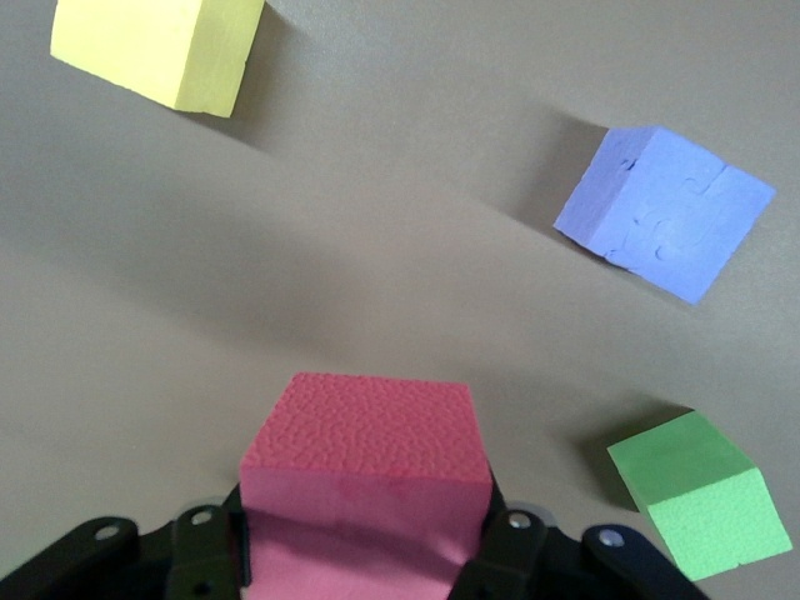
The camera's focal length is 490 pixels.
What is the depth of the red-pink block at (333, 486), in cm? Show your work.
Physical size ≈ 6.0 cm
Endpoints: (241, 486), (491, 486)
Size in pixels = 491 - 241 = 250 px
Depth = focal length * physical size / size in pixels = 490 * 6.0 / 250 = 11.8 cm
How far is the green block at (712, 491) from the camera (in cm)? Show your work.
Physical size ≈ 6.0 cm
Endpoints: (652, 522), (757, 469)
Size in pixels = sqrt((757 - 652)^2 + (522 - 469)^2) = 118 px
Depth = focal length * physical size / size in pixels = 490 * 6.0 / 118 = 24.9 cm
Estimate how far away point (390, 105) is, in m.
0.261
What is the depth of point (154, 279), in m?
0.300
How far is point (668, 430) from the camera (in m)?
0.302
